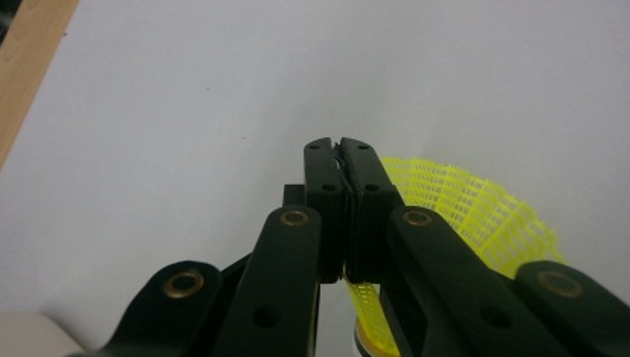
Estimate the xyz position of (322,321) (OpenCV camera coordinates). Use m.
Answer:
(0.003, 0.066, 0.152)

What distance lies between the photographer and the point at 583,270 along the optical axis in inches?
4.96

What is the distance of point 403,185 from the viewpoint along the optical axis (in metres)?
0.131

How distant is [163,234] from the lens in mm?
183

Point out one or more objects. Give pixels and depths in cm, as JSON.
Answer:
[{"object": "yellow shuttlecock", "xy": [476, 209], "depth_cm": 11.9}]

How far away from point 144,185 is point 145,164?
0.49 inches

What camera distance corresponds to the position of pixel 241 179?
0.173m

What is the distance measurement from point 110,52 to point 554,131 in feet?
0.818

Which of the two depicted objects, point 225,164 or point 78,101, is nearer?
point 225,164

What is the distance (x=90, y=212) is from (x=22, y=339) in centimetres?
7.0

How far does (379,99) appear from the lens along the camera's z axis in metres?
0.157

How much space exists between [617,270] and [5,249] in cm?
33.1

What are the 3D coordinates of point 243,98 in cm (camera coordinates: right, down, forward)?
(-3.9, -4.3, 17.8)

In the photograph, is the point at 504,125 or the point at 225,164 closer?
the point at 504,125

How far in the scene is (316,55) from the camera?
0.169 metres

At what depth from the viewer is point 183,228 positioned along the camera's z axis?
0.179m

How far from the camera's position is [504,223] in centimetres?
11.4

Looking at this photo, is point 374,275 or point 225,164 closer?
point 374,275
